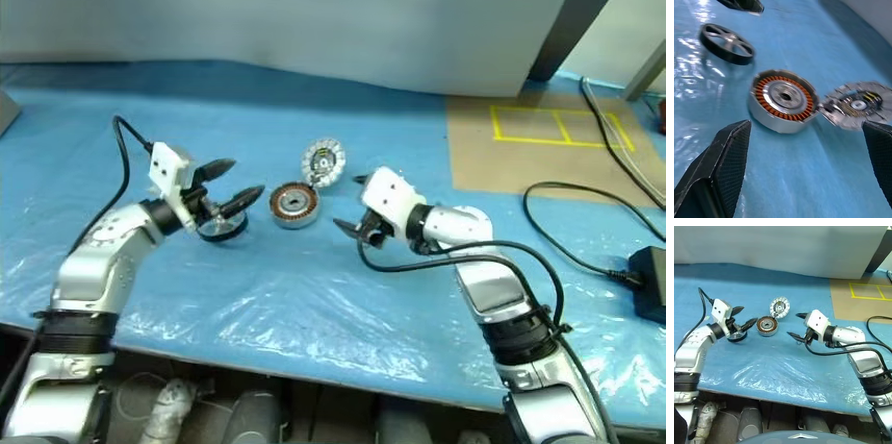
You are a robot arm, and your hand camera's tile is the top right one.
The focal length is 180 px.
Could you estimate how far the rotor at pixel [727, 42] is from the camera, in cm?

27.3cm

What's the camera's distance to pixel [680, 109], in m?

0.210m

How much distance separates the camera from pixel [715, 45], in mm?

240mm

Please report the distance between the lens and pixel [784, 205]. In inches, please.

7.0in

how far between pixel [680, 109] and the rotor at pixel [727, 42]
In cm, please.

12.3cm

